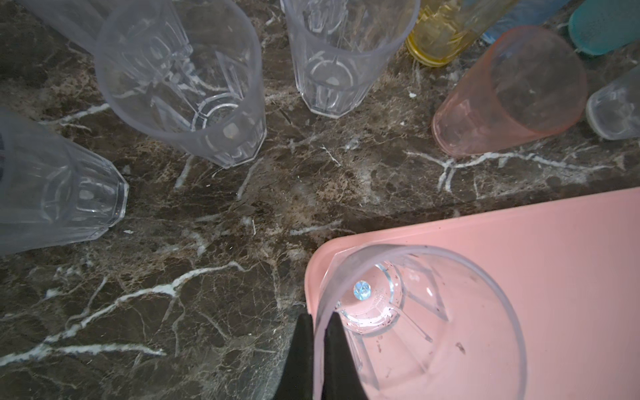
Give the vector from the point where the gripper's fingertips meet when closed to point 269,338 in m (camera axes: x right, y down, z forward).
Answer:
(-0.039, 0.058, 0.095)

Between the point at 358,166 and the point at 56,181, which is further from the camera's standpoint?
the point at 358,166

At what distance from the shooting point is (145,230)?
19.1cm

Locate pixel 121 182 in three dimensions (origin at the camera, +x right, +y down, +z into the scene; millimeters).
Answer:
(-167, -14, 191)

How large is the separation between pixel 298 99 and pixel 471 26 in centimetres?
15.4

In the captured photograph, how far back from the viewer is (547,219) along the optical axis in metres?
0.22

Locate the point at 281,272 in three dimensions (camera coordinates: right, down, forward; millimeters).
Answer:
(-32, 59, 196)

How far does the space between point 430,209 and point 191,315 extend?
0.23 m

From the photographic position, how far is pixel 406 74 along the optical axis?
0.23 m

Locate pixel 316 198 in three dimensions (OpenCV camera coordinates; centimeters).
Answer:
(-0.1, -0.2, 20.7)

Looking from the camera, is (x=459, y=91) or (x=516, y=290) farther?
(x=516, y=290)

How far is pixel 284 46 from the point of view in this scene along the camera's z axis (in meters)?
0.22

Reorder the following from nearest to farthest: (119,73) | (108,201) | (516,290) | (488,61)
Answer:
(119,73) → (488,61) → (108,201) → (516,290)

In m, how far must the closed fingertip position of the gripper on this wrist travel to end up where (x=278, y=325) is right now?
0.11

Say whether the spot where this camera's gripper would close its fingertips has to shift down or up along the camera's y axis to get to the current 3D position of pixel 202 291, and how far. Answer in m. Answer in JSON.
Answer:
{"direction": "down", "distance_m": 0.021}

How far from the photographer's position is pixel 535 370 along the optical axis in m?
0.20

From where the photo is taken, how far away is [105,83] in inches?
4.55

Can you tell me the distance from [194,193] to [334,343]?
17.5 cm

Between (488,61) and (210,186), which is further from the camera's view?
(210,186)

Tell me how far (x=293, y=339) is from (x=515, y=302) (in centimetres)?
23.6

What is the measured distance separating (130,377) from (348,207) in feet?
0.71

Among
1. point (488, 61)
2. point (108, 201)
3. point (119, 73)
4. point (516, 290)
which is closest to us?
point (119, 73)

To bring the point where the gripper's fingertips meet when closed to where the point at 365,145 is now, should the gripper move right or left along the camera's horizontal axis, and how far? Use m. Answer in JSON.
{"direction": "right", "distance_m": 0.047}

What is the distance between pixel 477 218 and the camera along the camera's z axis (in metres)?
0.21

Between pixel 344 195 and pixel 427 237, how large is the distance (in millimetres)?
83

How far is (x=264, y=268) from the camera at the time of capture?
7.69 inches

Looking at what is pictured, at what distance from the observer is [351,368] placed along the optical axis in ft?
0.21
